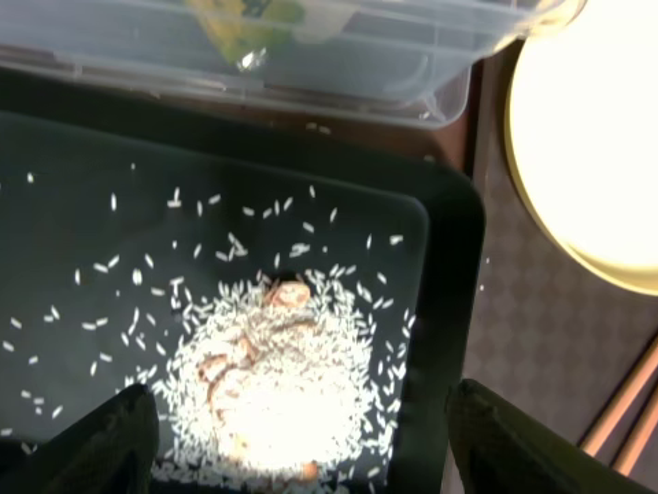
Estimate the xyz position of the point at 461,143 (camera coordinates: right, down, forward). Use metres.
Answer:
(0.074, -0.058, 0.257)

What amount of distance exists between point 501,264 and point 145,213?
0.20m

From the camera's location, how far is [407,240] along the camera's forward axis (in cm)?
24.8

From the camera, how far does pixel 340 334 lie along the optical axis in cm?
23.6

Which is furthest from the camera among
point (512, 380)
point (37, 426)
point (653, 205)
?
point (653, 205)

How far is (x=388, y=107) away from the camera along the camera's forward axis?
247 mm

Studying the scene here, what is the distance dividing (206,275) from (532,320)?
0.603 ft

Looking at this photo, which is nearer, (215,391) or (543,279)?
(215,391)

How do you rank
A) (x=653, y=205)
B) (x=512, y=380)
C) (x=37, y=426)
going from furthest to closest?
(x=653, y=205) > (x=512, y=380) > (x=37, y=426)

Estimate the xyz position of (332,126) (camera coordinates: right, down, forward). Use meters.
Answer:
(0.001, -0.065, 0.242)

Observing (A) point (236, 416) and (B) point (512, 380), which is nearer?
(A) point (236, 416)

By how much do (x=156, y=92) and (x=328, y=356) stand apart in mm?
162

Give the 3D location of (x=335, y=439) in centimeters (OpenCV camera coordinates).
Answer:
(0.3, 10.1, 23.4)

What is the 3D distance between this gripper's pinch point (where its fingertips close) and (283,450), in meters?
0.15

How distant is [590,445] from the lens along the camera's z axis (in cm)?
26.1

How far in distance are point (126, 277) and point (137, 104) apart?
0.276ft

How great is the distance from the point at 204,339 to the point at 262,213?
0.07m

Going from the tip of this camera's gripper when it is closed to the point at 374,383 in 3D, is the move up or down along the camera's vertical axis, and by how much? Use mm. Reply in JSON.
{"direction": "down", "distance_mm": 39}

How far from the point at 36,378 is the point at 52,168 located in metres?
0.10

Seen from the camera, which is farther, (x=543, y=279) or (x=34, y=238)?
(x=543, y=279)

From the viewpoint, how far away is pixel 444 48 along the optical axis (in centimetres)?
17.8

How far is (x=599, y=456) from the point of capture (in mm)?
265

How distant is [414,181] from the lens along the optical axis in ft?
0.76

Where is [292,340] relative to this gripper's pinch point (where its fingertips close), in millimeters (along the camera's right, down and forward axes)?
(-11, 14, 133)

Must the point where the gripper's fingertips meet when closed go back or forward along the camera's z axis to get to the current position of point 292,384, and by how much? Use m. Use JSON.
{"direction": "forward", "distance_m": 0.131}

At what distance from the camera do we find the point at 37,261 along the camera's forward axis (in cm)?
20.9

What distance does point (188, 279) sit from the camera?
0.22 metres
